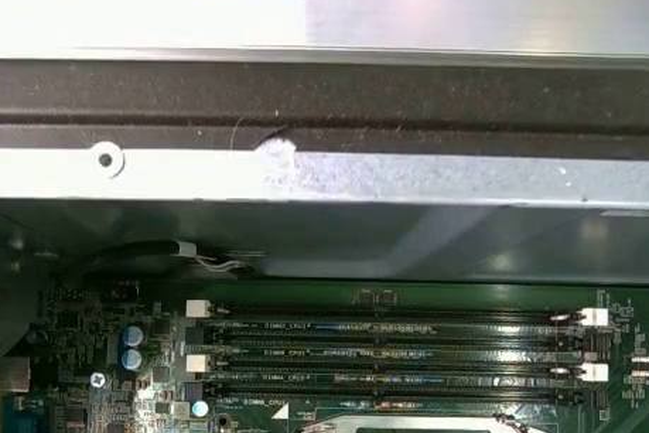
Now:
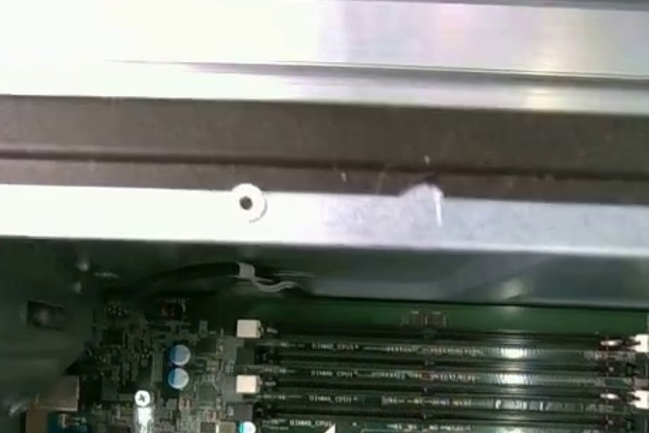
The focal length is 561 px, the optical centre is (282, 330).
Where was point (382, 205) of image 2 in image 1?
[235, 159]
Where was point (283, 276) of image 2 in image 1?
[233, 256]
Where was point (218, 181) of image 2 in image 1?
[78, 140]
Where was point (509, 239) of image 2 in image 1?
[361, 190]
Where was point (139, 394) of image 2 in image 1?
[94, 376]
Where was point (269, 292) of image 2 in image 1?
[219, 272]
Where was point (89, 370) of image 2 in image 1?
[43, 352]
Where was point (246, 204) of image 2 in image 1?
[106, 161]
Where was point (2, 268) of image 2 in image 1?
out of view
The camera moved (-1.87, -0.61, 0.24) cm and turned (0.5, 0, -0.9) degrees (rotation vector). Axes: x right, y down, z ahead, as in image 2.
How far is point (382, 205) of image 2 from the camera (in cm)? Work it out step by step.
In image 1: (235, 159)
Lens distortion: small
Corrected for the turn = (235, 159) rotated by (-0.5, 0, 0.9) degrees = (238, 164)
Parallax in x = 238 - 382 = -144 px
Pixels from centre = 238 - 282 = -44 px
Depth = (focal length × move right - pixels from centre × move ahead) / parallax = (561 × (-1.87) - (-44) × 0.24) / (-144) = (-1049.07 - (-10.56)) / (-144) = -1038.51 / (-144) = 7.2 cm
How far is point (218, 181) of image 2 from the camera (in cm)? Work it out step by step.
In image 1: (78, 140)
Lens distortion: small
Corrected for the turn = (78, 140) rotated by (-0.5, 0, 0.9) degrees = (82, 142)
Parallax in x = 82 - 218 = -136 px
Pixels from centre = 82 - 282 = -200 px
Depth = (focal length × move right - pixels from centre × move ahead) / parallax = (561 × (-1.87) - (-200) × 0.24) / (-136) = (-1049.07 - (-48)) / (-136) = -1001.07 / (-136) = 7.4 cm
